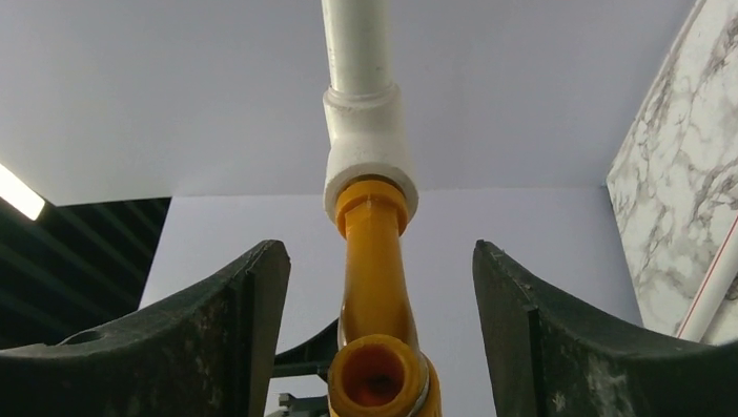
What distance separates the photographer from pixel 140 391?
0.07m

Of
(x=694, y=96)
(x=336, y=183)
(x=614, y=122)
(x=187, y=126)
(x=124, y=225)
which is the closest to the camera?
(x=336, y=183)

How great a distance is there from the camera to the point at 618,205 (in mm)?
809

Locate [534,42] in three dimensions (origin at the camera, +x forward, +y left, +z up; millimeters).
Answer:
(628, -236, 237)

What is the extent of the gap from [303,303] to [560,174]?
56.2 centimetres

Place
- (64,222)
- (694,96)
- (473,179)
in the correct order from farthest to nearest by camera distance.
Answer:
(64,222), (473,179), (694,96)

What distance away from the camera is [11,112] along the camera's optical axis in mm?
820

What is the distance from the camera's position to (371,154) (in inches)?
7.15

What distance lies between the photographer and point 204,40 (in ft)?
2.18

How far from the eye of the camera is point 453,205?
0.94m

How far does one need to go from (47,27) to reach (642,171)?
92.6 centimetres

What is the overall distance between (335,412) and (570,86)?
714 mm

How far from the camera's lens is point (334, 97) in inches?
7.74

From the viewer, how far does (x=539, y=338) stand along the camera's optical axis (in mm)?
80

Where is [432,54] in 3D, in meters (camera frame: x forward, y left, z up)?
(0.659, -0.094, 0.227)

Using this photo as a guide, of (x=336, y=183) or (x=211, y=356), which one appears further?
(x=336, y=183)

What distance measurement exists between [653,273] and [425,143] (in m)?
0.43

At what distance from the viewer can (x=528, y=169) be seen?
880 millimetres

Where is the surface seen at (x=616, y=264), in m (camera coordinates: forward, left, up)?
(0.828, -0.465, -0.104)

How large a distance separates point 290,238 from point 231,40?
418 mm

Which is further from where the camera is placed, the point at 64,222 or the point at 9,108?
the point at 64,222

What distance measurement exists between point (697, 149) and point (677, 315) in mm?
233

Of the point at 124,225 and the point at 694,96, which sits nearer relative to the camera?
the point at 694,96
